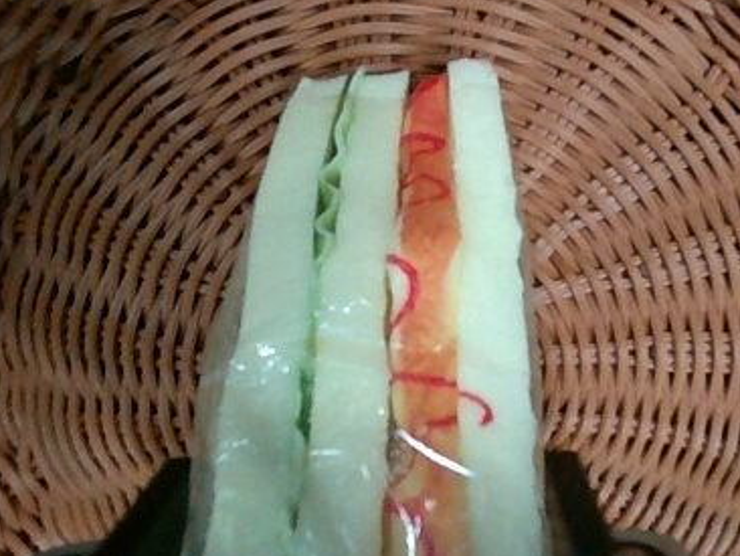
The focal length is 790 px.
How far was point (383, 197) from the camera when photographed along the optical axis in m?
0.152

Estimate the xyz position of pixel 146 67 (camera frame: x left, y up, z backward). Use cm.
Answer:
(5.3, 5.1, -19.3)

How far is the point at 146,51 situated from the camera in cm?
19.3

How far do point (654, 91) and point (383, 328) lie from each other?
0.323 ft

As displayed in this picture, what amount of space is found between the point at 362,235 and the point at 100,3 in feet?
0.296

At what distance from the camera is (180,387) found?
20.7cm

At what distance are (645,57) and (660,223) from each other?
4.1cm

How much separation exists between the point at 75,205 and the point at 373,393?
10.8 cm

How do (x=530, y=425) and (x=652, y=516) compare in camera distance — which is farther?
(x=652, y=516)

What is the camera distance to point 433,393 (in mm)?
129

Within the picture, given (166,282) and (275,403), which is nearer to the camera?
(275,403)

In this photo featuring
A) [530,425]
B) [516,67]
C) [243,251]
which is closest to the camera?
[530,425]

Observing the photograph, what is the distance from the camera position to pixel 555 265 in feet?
0.639

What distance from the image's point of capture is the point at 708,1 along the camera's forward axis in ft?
0.568

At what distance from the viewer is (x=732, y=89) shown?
0.182 metres

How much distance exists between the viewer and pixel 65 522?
21.9 cm

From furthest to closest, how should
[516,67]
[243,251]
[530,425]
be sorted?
1. [516,67]
2. [243,251]
3. [530,425]

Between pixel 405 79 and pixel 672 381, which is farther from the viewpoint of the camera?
pixel 672 381

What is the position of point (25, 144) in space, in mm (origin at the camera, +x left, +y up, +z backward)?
(82, 33, -198)

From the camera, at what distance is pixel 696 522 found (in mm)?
205

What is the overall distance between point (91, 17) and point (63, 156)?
3.4 centimetres

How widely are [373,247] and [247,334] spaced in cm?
2.7

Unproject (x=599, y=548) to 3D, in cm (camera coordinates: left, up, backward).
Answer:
(-3.4, -4.0, -11.7)
